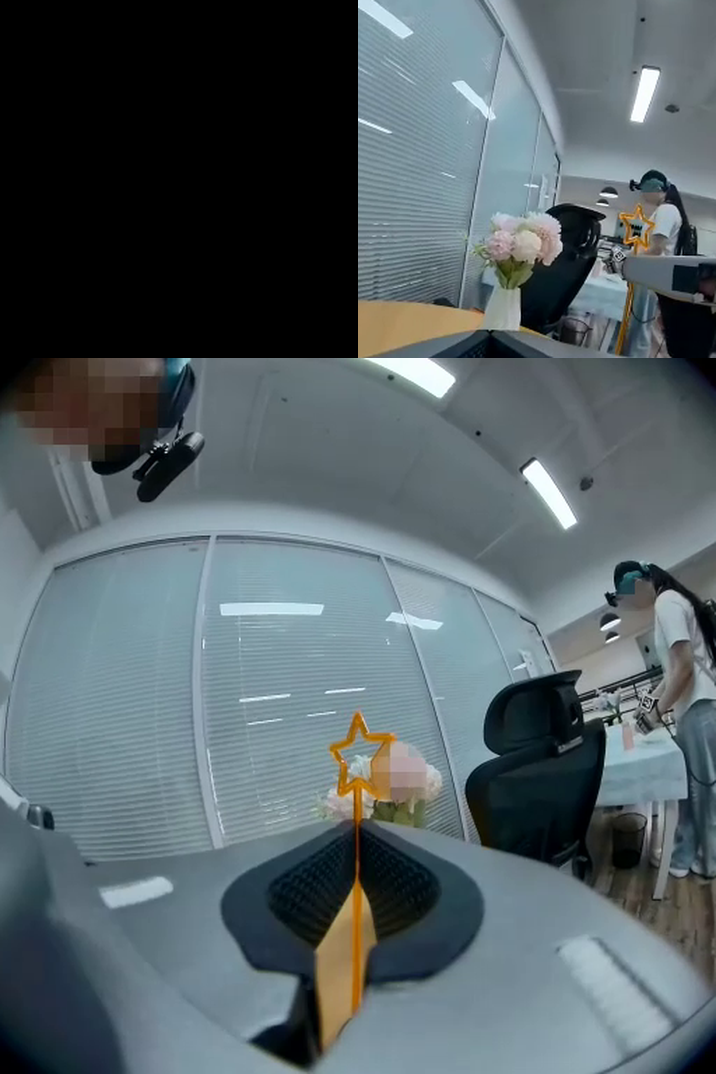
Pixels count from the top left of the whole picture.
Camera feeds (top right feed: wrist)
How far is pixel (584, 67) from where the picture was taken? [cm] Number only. 320.3
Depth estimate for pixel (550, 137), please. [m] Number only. 3.090
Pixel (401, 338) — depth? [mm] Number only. 316
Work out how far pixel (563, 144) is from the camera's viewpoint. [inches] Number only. 166.0
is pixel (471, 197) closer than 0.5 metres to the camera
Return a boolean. false
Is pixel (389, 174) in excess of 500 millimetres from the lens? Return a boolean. true
